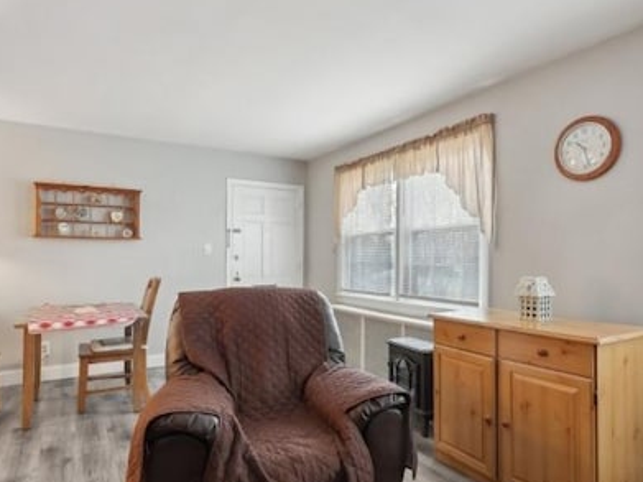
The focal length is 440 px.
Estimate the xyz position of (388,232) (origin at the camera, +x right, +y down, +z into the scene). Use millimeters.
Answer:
(640, -73, 4166)

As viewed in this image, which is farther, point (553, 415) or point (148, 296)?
point (148, 296)

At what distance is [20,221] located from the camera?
411 cm

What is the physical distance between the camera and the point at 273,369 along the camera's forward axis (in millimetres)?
2077

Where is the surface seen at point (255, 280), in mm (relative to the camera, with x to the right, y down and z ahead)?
(-756, 464, 5152)

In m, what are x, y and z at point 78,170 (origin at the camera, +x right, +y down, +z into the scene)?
(-2.32, -0.67, 4.32)

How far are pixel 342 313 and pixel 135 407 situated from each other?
6.70ft

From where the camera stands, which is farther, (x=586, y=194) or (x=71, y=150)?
(x=71, y=150)

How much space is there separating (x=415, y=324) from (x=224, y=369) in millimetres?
1871

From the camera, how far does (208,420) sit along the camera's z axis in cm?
147

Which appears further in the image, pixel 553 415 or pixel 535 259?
pixel 535 259

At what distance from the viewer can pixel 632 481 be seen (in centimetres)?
188

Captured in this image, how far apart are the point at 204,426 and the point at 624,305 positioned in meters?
2.17

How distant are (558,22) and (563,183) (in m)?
0.89

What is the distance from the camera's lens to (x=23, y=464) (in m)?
2.47

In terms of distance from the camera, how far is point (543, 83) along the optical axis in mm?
2756

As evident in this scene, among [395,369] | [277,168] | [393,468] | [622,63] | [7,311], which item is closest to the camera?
[393,468]

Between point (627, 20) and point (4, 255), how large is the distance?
16.1ft

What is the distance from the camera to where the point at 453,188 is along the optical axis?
334cm

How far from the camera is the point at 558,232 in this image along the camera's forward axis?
264cm

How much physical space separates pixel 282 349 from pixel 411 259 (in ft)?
6.76

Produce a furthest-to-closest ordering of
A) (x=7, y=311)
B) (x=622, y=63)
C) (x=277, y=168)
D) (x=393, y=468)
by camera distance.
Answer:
(x=277, y=168), (x=7, y=311), (x=622, y=63), (x=393, y=468)

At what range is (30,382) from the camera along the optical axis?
2988mm
